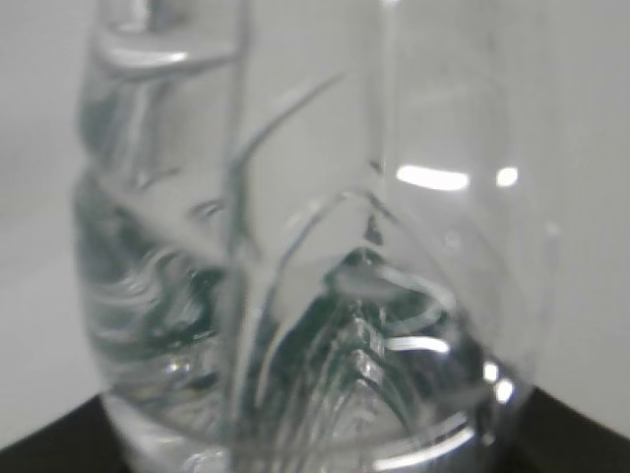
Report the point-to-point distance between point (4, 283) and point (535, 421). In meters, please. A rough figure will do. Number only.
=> 0.29
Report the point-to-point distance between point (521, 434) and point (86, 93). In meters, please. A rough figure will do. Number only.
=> 0.31
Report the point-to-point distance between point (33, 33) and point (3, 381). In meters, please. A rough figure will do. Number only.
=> 0.20
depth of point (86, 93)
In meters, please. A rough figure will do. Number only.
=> 0.30
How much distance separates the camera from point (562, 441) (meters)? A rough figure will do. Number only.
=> 0.06
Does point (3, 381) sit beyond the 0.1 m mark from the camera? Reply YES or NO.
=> YES
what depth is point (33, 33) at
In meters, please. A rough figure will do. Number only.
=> 0.26
